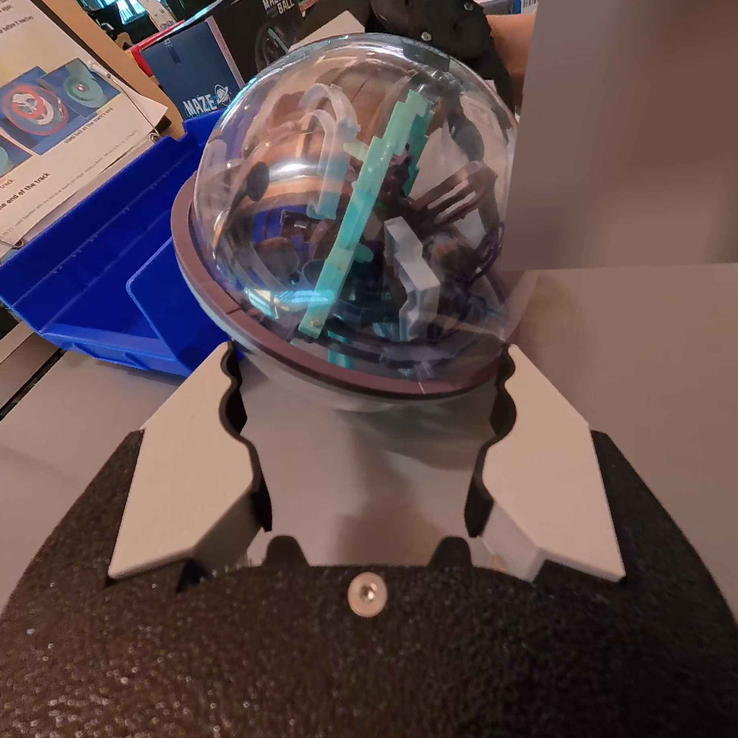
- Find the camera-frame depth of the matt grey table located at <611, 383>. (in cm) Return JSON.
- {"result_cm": 17.1}
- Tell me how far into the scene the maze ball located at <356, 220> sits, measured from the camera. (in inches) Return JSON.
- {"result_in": 4.2}
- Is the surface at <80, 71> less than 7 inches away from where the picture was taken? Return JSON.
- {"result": false}
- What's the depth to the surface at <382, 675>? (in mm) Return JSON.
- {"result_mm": 42}
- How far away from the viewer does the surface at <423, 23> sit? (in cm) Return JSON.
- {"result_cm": 18.8}
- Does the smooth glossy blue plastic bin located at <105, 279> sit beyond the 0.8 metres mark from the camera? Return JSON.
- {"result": false}
